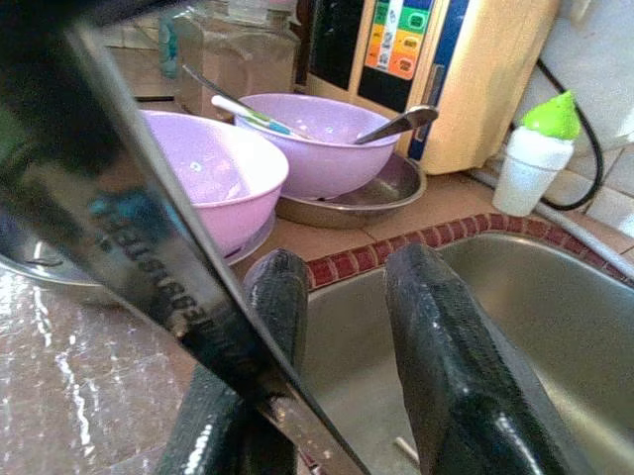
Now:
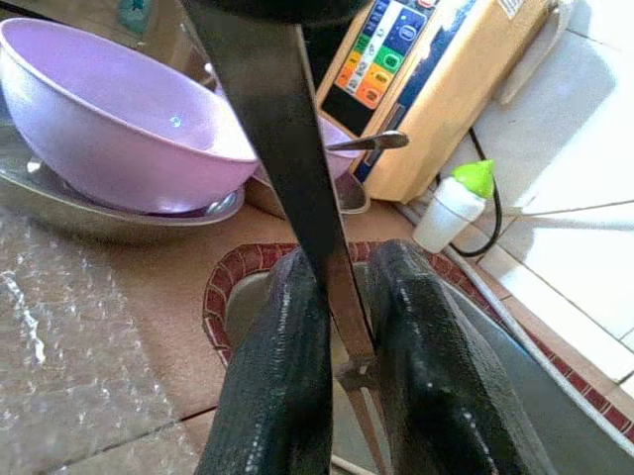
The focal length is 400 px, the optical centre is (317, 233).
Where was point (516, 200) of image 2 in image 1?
[619, 128]
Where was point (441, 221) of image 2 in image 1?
[521, 179]
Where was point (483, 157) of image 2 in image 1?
[562, 89]
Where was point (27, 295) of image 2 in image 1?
[77, 374]
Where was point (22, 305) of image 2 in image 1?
[72, 385]
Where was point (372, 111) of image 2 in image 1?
[410, 81]
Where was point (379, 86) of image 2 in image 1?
[411, 52]
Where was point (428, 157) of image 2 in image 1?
[490, 111]
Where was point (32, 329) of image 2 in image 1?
[79, 409]
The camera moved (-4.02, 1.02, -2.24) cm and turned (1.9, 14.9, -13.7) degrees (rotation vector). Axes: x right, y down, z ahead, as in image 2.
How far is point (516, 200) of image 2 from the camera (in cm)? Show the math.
In image 1: (619, 128)
Lens distortion: small
Corrected for the turn = (619, 128) rotated by (-1.9, -14.9, 13.7) degrees = (491, 208)
Shift in x = 491 - 516 = -25 px
Pixels from centre = 491 - 317 = 174 px
Depth = (focal length * move right - pixels from centre * move ahead) / shift = (400 * (-4.02) - 174 * (-2.24)) / (-25) = (-1608 - (-389.76)) / (-25) = -1218.24 / (-25) = 48.7 cm
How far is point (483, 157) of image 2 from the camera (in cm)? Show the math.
In image 1: (562, 89)
Lens distortion: small
Corrected for the turn = (562, 89) rotated by (-1.9, -14.9, 13.7) degrees = (457, 162)
Shift in x = 457 - 483 = -26 px
Pixels from centre = 457 - 317 = 140 px
Depth = (focal length * move right - pixels from centre * move ahead) / shift = (400 * (-4.02) - 140 * (-2.24)) / (-26) = (-1608 - (-313.6)) / (-26) = -1294.4 / (-26) = 49.8 cm
